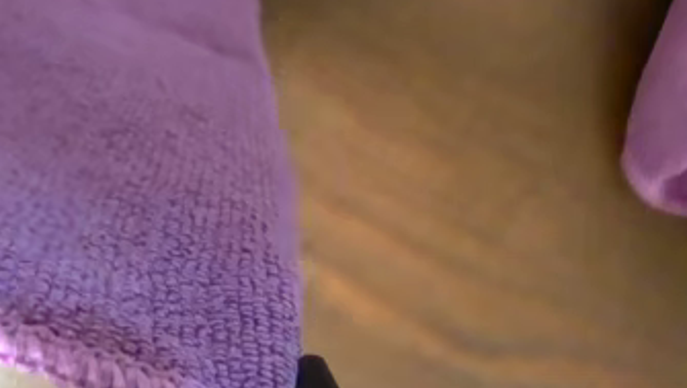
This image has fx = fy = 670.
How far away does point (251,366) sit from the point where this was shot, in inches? 3.3
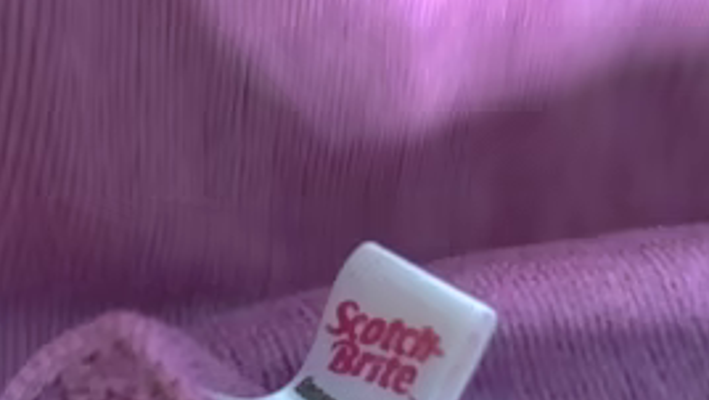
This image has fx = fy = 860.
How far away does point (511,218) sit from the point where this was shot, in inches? 7.6
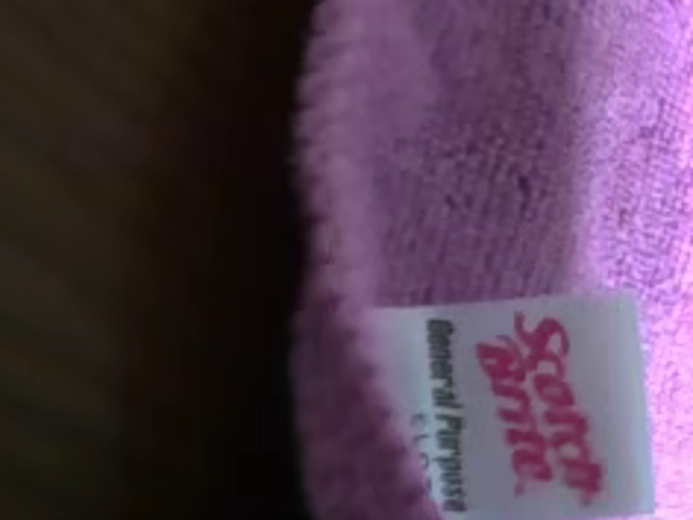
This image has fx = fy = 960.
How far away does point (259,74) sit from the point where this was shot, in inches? 3.1
